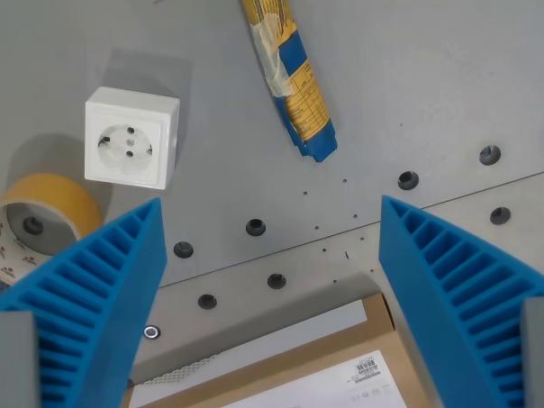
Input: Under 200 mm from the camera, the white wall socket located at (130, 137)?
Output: No.
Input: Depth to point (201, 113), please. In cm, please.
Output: Point (201, 113) sits about 44.8 cm away.
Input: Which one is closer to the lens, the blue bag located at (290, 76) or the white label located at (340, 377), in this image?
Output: Should be the blue bag.
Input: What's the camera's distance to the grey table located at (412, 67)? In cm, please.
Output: Depth: 43.5 cm.
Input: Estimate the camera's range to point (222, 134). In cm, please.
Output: The camera is 45.6 cm from point (222, 134).
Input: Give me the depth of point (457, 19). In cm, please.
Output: I'd say 42.1 cm.
